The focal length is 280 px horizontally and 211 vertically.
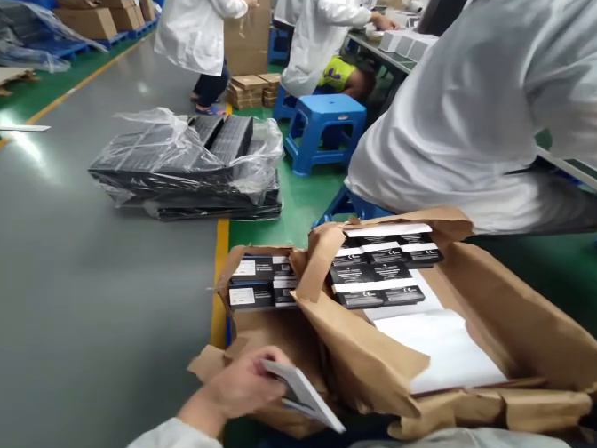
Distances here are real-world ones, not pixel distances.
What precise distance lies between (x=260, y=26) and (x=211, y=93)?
1.038 m

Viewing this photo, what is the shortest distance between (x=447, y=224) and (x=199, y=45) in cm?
191.7

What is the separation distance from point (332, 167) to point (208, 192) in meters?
1.082

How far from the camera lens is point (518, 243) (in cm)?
195.1

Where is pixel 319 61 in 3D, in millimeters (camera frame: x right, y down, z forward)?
(118, -1255, 1538)

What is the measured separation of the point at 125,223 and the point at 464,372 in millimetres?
1204

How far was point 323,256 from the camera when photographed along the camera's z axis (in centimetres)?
48.4

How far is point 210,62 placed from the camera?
1.610 m

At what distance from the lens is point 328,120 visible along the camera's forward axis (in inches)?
52.87

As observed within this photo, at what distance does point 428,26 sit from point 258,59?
1707mm

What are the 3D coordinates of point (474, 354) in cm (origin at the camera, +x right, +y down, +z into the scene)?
(30.1, 29.7, 55.6)

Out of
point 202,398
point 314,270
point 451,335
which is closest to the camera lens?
point 202,398

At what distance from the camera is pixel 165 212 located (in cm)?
113.2

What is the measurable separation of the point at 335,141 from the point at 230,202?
1083 millimetres

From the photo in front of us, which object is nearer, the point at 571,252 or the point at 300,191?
the point at 300,191

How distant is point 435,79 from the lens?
545 millimetres

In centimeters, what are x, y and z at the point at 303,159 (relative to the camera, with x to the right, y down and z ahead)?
(2.0, -47.2, 151.4)

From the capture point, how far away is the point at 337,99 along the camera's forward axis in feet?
4.585

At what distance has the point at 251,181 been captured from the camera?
93.4cm

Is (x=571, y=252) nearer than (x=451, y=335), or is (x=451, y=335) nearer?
(x=451, y=335)

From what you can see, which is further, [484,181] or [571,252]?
[571,252]

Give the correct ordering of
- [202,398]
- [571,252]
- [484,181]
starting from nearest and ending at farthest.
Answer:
[202,398]
[484,181]
[571,252]

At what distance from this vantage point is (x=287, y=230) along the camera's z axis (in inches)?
50.25
